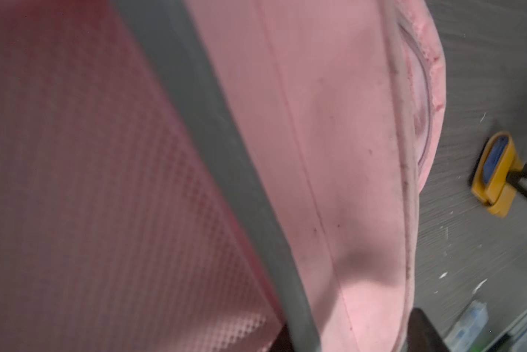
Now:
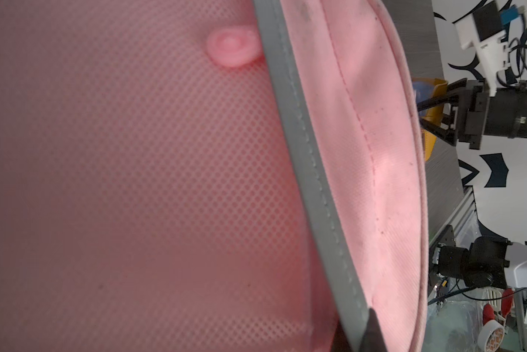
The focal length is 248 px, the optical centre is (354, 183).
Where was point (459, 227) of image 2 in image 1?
[522, 332]
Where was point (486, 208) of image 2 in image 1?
out of view
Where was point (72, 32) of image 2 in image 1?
out of view
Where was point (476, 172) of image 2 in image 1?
out of view
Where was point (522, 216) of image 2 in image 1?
out of view
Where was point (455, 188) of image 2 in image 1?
out of view
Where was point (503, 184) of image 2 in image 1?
out of view
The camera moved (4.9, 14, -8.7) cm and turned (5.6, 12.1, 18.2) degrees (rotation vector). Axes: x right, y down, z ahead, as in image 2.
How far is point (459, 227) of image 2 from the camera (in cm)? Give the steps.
Match in image 1: (522, 332)
Lens distortion: small, but non-square pixels can throw off triangulation
Estimated depth ≈ 68.9 cm
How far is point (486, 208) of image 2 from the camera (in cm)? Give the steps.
Match in image 1: out of view, so can't triangulate
Estimated depth ≈ 77.5 cm
